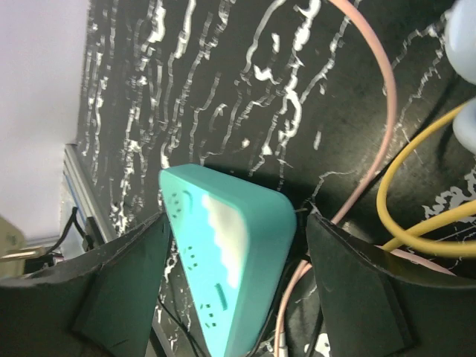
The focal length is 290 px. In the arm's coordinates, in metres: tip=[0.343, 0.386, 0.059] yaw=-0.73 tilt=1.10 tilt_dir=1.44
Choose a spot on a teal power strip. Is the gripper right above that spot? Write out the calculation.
Teal power strip: at (230, 245)
Spot straight below the gripper: (237, 219)
Gap right in the picture ≈ -0.007 m
Gap up in the picture ≈ -0.016 m
Picture right, in the arm's axes = (cos(yaw), sin(yaw)) = (cos(-0.73), sin(-0.73)) = (0.745, -0.667)
Picture up, in the arm's axes = (-sin(yaw), cos(yaw)) = (0.667, 0.745)
Move = gap right × picture right + gap up × picture up = -0.007 × (0.745, -0.667) + (-0.016) × (0.667, 0.745) = (-0.016, -0.007) m
Goal = tip + move = (0.343, 0.386) + (-0.016, -0.007) = (0.327, 0.379) m
Distance to move = √((-0.016)² + (-0.007)²) = 0.017 m
Lined up (within 0.02 m)? 0.017 < 0.02, so yes
